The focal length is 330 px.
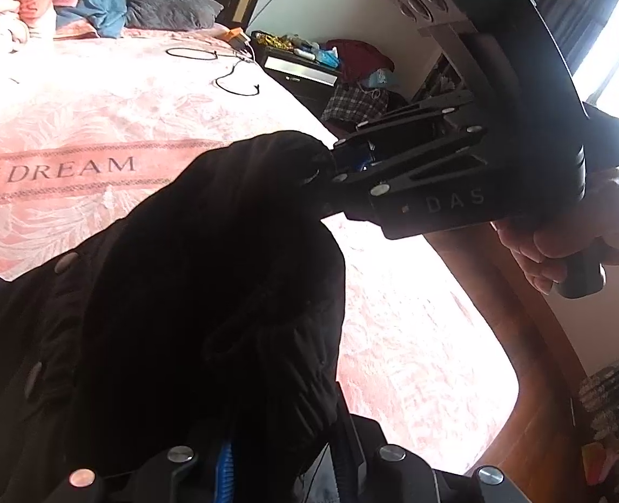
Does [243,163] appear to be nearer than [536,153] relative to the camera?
No

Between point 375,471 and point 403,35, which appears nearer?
point 375,471

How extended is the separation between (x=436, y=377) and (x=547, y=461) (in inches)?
56.82

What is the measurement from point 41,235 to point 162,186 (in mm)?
182

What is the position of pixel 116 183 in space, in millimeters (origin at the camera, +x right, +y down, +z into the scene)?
(-258, -103, 391)

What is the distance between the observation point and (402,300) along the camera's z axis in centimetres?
47.9

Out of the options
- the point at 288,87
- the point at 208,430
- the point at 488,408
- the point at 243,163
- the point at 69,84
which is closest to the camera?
the point at 208,430

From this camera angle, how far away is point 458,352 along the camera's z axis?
458 millimetres

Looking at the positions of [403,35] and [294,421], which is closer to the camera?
[294,421]

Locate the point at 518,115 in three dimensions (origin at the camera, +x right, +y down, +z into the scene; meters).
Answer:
(0.079, -0.055, 0.101)

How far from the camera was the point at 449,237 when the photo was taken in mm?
1932

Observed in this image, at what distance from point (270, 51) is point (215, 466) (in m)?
1.78

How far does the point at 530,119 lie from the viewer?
0.09 meters

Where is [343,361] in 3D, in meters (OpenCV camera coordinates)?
(0.038, 0.119, 0.348)

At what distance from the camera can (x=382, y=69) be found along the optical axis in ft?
6.08

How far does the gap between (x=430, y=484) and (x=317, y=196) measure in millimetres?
107

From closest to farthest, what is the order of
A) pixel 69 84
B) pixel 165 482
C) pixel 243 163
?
pixel 165 482
pixel 243 163
pixel 69 84

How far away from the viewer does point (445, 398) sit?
375mm

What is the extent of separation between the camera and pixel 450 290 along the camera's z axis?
23.11 inches

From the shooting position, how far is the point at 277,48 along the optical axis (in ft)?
4.94

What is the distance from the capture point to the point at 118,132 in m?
0.48

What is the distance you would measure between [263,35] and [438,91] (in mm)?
1391

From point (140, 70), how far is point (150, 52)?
244mm
